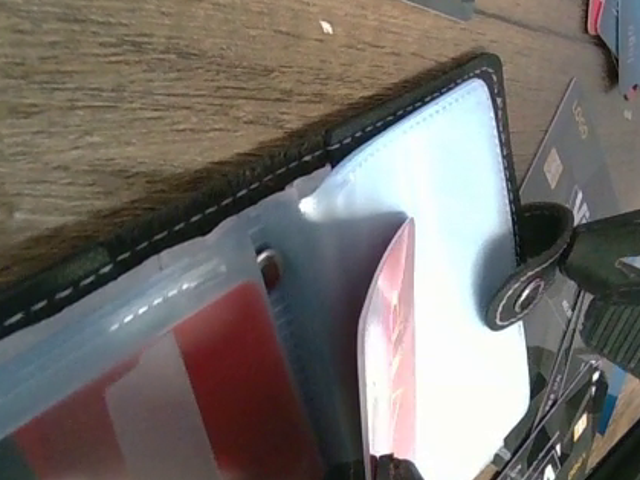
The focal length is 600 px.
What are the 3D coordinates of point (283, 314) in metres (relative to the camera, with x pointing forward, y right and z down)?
(0.098, -0.006, 0.012)

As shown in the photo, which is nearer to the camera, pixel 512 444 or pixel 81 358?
pixel 81 358

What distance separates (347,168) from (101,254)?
0.044 metres

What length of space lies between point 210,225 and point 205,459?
0.113 ft

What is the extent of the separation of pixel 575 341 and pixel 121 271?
0.578 feet

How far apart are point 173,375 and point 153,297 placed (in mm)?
11

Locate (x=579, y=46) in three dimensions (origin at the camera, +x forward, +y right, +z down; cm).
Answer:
(17.1, 7.6, -5.6)

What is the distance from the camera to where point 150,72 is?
0.082m

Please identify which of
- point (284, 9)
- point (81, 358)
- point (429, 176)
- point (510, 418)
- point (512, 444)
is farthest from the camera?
point (512, 444)

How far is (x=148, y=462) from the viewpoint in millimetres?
80

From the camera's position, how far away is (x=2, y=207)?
72 millimetres

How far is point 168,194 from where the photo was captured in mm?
87

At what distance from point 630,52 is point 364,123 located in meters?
0.132

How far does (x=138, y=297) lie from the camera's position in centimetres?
7.7

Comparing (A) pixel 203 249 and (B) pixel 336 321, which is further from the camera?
(B) pixel 336 321

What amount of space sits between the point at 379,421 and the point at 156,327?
51 millimetres

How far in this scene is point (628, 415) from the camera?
0.286 meters

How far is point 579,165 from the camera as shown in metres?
0.185

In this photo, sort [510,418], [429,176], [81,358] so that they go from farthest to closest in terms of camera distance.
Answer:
[510,418] > [429,176] > [81,358]

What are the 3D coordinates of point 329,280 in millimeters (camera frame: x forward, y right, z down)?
(105, 2, 7)

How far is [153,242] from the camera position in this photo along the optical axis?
0.082 metres

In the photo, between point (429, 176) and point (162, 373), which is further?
point (429, 176)

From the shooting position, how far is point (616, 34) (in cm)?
18.3
